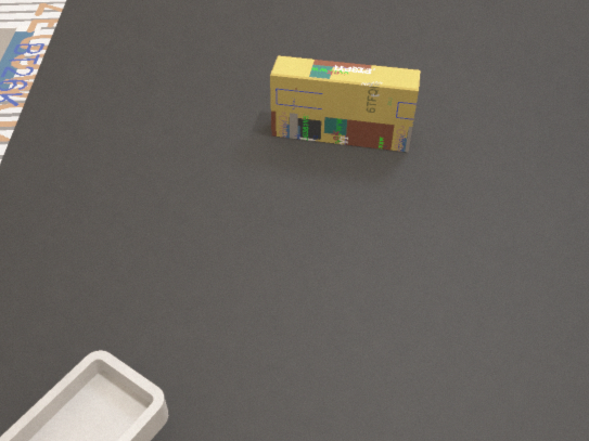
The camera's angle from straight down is 45°.
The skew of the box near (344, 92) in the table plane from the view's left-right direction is 11°.
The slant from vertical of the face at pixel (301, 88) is 0°.
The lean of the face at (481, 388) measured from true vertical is 90°.
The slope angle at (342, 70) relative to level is 0°.
